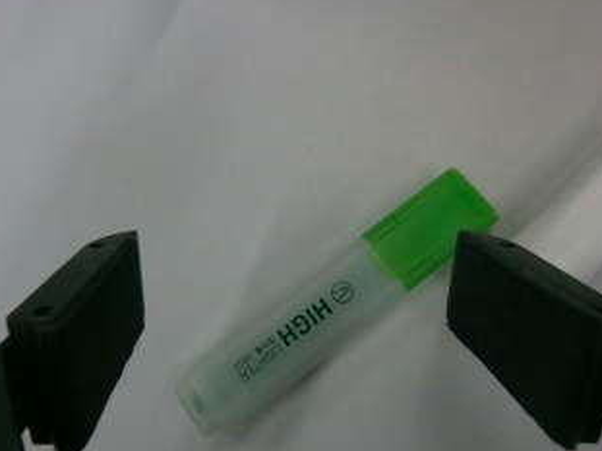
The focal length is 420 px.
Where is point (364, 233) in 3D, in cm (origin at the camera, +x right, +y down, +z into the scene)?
(2.1, 0.3, 14.7)

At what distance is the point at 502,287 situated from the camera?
3.39 inches

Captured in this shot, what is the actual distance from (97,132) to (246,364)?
114 mm

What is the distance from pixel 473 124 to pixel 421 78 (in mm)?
27

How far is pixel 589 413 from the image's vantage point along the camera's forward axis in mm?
72

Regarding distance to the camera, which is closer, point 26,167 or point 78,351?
point 78,351

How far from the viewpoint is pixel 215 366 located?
136mm

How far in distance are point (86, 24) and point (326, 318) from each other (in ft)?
0.55

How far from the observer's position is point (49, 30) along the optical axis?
181 mm

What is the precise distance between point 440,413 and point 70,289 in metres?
0.12

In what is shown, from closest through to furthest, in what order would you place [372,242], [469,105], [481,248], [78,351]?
[78,351] < [481,248] < [372,242] < [469,105]

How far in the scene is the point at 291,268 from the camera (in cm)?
15.5

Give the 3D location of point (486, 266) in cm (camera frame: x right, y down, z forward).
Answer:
(3.8, 0.8, 9.0)

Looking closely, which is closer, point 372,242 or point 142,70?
point 372,242

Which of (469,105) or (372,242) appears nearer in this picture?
(372,242)

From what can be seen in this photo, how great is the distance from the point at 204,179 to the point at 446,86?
0.10m

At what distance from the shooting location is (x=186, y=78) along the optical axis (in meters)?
0.17

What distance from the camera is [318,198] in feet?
0.52

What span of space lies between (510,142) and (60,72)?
0.613ft

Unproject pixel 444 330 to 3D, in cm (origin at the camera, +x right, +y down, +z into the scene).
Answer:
(4.9, 3.6, 14.9)

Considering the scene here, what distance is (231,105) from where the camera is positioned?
0.17 m

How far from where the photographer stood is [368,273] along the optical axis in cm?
14.0

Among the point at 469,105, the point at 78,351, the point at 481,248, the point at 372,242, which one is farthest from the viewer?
the point at 469,105
